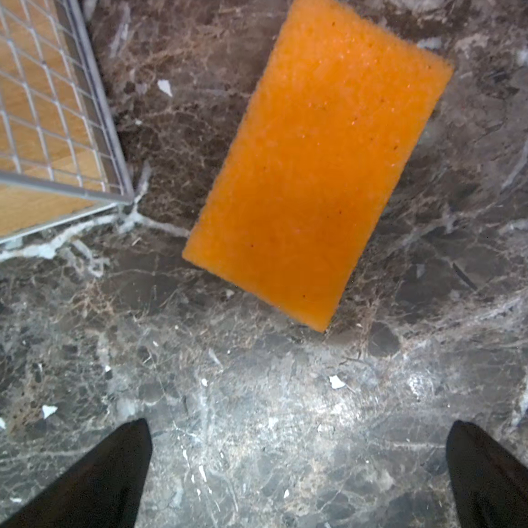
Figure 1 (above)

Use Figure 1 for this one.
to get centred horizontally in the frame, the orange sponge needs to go left.
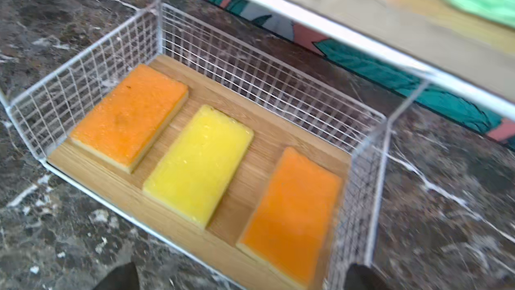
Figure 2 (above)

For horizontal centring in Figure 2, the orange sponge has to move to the right.
